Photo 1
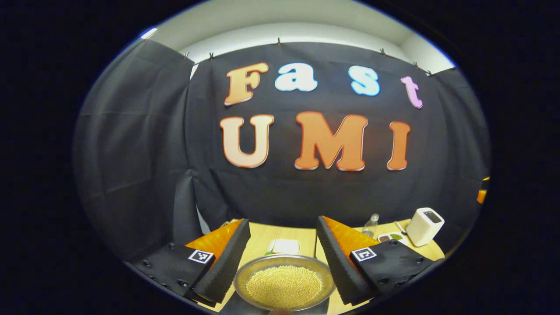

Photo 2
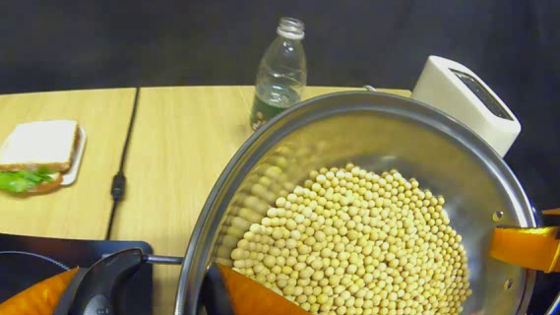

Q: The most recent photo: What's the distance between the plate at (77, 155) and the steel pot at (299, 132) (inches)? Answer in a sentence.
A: Measured in 3D, the distance from the plate at (77, 155) to the steel pot at (299, 132) is 13.3in.
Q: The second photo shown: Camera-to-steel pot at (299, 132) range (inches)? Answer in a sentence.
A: The depth at the steel pot at (299, 132) is 7.6in.
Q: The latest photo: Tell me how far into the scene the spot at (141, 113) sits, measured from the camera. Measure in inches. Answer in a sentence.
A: Looking through the camera, the spot at (141, 113) is about 19.4in away.
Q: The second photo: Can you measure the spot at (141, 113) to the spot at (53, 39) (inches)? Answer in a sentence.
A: The straight-line distance between the spot at (141, 113) and the spot at (53, 39) is 9.8in.
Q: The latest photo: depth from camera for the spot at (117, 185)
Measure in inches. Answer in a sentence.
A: Looking through the camera, the spot at (117, 185) is about 13.2in away.
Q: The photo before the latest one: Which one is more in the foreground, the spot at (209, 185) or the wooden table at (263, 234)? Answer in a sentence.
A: Between the spot at (209, 185) and the wooden table at (263, 234), the lens is nearest to the wooden table at (263, 234).
